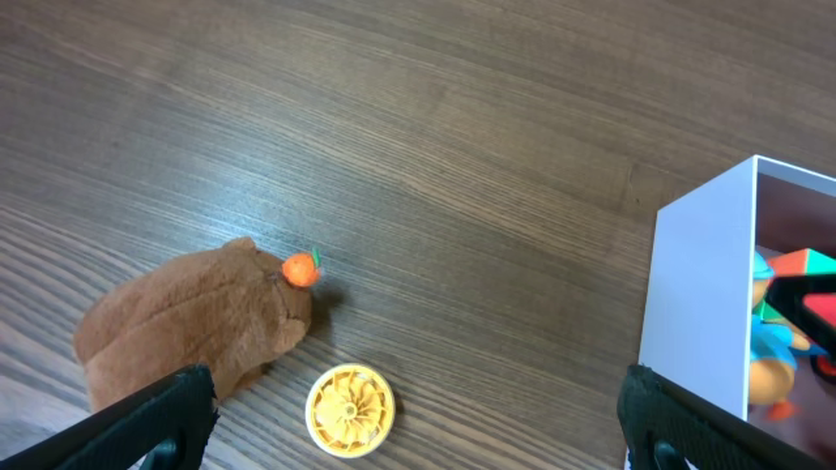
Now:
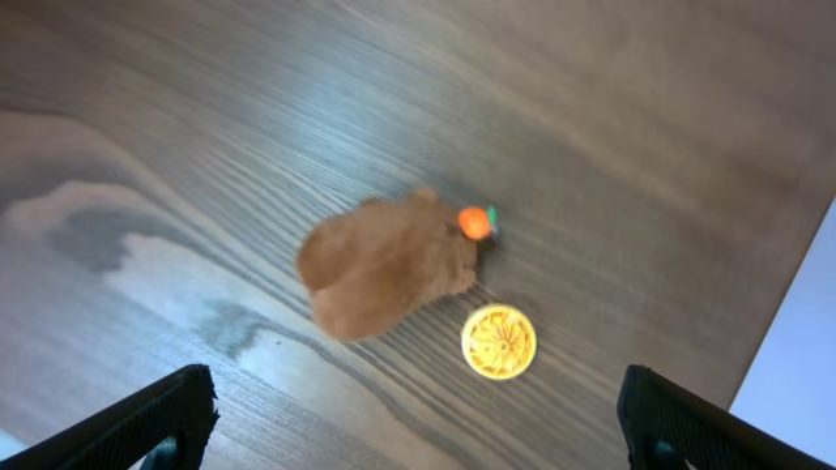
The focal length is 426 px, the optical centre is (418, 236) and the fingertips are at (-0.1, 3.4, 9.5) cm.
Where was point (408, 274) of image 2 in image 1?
[205, 324]
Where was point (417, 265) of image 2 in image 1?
[218, 313]
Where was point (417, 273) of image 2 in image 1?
[218, 322]
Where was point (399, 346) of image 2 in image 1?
[237, 441]
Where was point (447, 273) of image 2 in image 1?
[262, 322]
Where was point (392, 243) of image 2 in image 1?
[184, 288]
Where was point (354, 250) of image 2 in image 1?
[135, 302]
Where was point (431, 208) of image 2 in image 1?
[245, 254]
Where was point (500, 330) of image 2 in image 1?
[348, 393]
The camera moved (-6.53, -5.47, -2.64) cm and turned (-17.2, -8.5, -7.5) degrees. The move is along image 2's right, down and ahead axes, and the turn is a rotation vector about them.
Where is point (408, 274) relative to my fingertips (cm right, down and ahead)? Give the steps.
Match in image 1: (205, 324)
Lens distortion: small
Without the rotation = (205, 324) rotated by (17.2, 8.5, 7.5) degrees = (280, 171)
Parallax in x = 280 - 408 = -128 px
Pixels from centre = 280 - 418 = -138 px
Depth = (focal length * move right - pixels from centre * move ahead) / parallax = (426 * (-6.53) - (-138) * (-2.64)) / (-128) = (-2781.78 - 364.32) / (-128) = -3146.1 / (-128) = 24.6 cm
Right of the camera = (x - centre x) * depth / focal length = (408 - 418) * 24.6 / 426 = -0.6 cm
Down from the camera = (y - centre y) * depth / focal length = (274 - 236) * 24.6 / 426 = 2.2 cm
From the fingertips = (right, down, depth) - fingertips = (-0.6, 2.2, 24.6) - (-0.1, 3.4, 9.5) = (-0.5, -1.2, 15.1) cm
Would the fingertips close on that exact spot? no
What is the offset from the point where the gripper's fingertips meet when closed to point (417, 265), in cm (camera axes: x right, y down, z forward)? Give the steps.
Match in image 1: (218, 313)
Lens distortion: small
Without the rotation = (218, 313) rotated by (17.2, 8.5, 7.5) degrees = (291, 162)
Parallax in x = 291 - 417 = -126 px
Pixels from centre = 291 - 418 = -127 px
Depth = (focal length * move right - pixels from centre * move ahead) / parallax = (426 * (-6.53) - (-127) * (-2.64)) / (-126) = (-2781.78 - 335.28) / (-126) = -3117.06 / (-126) = 24.7 cm
Right of the camera = (x - centre x) * depth / focal length = (417 - 418) * 24.7 / 426 = -0.1 cm
Down from the camera = (y - centre y) * depth / focal length = (265 - 236) * 24.7 / 426 = 1.7 cm
From the fingertips = (right, down, depth) - fingertips = (-0.1, 1.7, 24.7) - (-0.1, 3.4, 9.5) = (0.0, -1.7, 15.2) cm
Would the fingertips close on that exact spot? no
